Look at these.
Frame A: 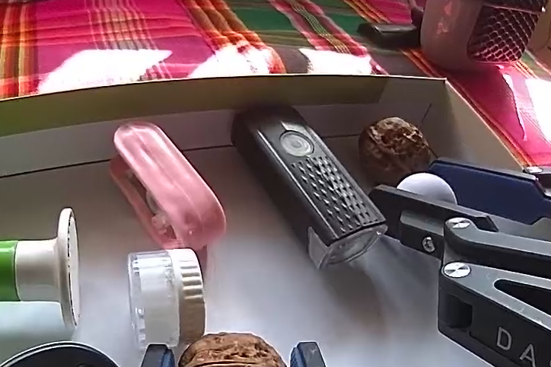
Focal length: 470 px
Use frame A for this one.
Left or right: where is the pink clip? Left.
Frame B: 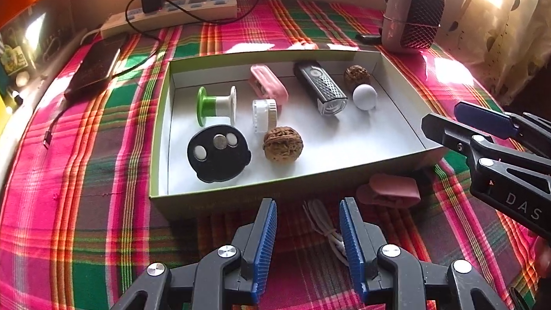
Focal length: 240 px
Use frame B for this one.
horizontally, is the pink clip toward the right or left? Right.
